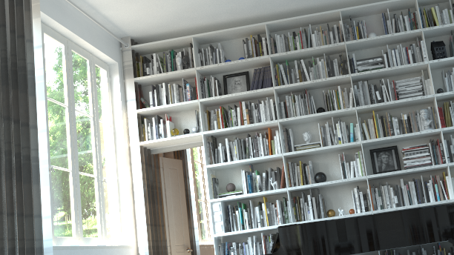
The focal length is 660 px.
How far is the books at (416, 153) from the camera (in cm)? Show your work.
Edge pixels: (402, 153), (429, 152)
Physical size ≈ 28.5 cm
Apparent size = sqrt((429 - 402)^2 + (153 - 152)^2) = 27 px
Depth = focal length * physical size / apparent size = 660 * 28.5 / 27 = 696.7 cm
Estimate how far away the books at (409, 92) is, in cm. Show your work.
Edge pixels: (398, 94), (423, 92)
Physical size ≈ 28.2 cm
Apparent size = sqrt((423 - 398)^2 + (94 - 92)^2) = 25 px
Depth = focal length * physical size / apparent size = 660 * 28.2 / 25 = 744.5 cm
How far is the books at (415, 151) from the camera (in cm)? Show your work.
Edge pixels: (402, 152), (429, 150)
Physical size ≈ 29.2 cm
Apparent size = sqrt((429 - 402)^2 + (152 - 150)^2) = 27 px
Depth = focal length * physical size / apparent size = 660 * 29.2 / 27 = 713.8 cm
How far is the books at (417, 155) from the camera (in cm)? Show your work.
Edge pixels: (403, 156), (428, 153)
Physical size ≈ 27.0 cm
Apparent size = sqrt((428 - 403)^2 + (156 - 153)^2) = 25 px
Depth = focal length * physical size / apparent size = 660 * 27.0 / 25 = 712.8 cm
